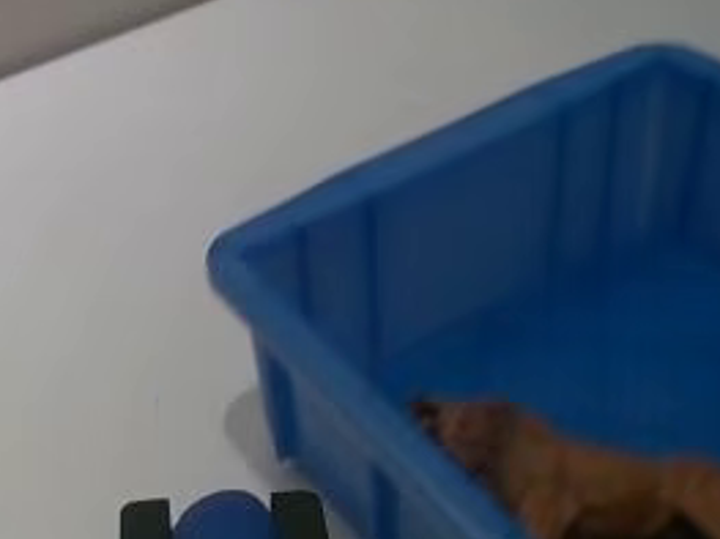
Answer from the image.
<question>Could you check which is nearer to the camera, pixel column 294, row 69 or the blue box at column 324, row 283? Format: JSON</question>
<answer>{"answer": "blue box at column 324, row 283"}</answer>
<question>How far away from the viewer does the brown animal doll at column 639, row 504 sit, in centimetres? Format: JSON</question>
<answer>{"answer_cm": 28}</answer>
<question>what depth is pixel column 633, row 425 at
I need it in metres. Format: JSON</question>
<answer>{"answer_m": 0.33}</answer>
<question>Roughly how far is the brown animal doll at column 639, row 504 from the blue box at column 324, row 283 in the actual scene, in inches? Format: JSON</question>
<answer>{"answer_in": 4}</answer>
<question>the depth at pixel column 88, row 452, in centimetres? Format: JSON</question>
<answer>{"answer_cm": 32}</answer>
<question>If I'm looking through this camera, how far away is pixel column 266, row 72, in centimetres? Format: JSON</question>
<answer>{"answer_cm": 49}</answer>
